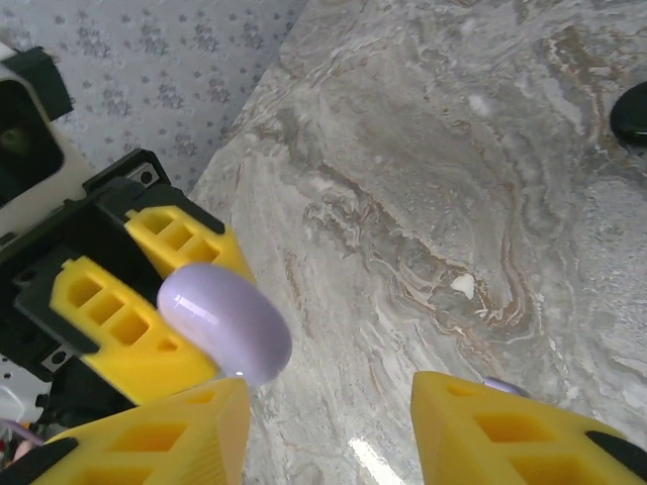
The case sideways from the fingers: how far?
=> Left: 3.0 cm
Approach-axis distance from fingertips to the case, please.
=> 2.6 cm
